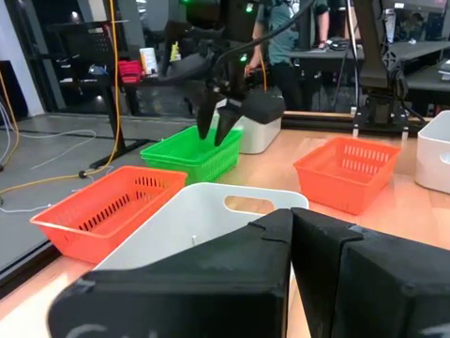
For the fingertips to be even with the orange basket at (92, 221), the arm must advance 0.243 m.
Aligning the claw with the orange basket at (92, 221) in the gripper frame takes 0.229 m left and 0.137 m down.
